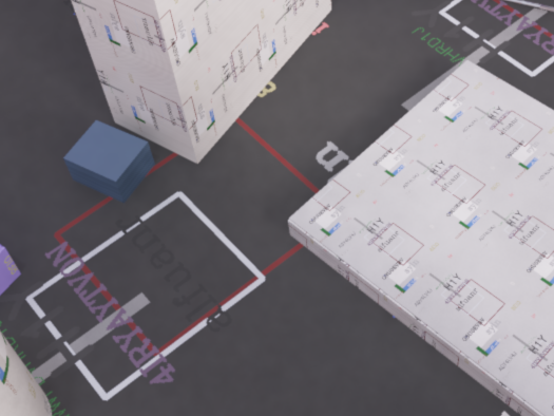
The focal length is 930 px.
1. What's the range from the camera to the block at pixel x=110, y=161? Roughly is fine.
22 inches
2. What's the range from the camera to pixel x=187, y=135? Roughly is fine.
22 inches
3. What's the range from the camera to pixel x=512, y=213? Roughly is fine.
20 inches
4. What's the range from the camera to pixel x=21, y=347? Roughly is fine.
20 inches
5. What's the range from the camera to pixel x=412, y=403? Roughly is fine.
19 inches
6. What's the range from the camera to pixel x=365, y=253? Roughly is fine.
20 inches
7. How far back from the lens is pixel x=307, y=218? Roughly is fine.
21 inches
